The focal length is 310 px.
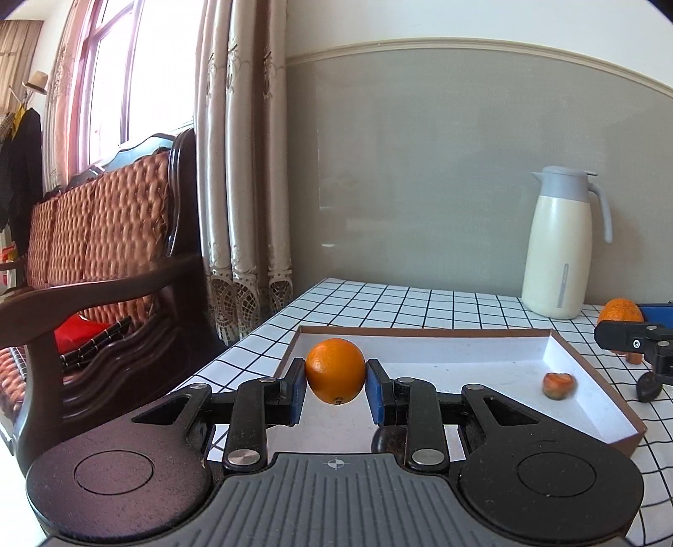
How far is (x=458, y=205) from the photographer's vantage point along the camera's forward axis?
0.609m

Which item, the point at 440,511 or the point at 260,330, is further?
the point at 260,330

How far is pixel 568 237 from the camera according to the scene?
0.429 metres

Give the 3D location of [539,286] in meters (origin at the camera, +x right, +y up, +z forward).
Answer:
(0.366, 0.009, 0.483)

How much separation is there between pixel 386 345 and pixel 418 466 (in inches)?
12.28

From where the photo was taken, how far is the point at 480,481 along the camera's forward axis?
50 mm

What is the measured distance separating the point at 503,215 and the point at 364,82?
423mm

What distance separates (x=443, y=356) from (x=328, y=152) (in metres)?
0.525

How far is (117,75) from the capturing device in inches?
39.62

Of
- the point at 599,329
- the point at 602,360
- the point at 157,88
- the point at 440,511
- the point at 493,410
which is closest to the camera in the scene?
the point at 440,511

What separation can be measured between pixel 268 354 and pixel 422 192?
18.07 inches

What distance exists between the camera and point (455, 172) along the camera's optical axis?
0.592 meters

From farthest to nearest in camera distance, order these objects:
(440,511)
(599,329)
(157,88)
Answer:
(157,88)
(599,329)
(440,511)

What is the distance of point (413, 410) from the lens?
0.274ft

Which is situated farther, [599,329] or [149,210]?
[149,210]

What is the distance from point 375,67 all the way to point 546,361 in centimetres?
66.9

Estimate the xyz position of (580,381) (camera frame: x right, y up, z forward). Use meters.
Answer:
(0.273, -0.101, 0.263)

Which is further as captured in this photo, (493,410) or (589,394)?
(589,394)

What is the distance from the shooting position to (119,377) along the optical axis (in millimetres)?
540

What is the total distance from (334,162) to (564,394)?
632 millimetres

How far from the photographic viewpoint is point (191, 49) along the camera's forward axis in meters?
0.832

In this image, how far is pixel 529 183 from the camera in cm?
53.9

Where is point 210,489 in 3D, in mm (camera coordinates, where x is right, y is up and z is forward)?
(-25, -39, 49)
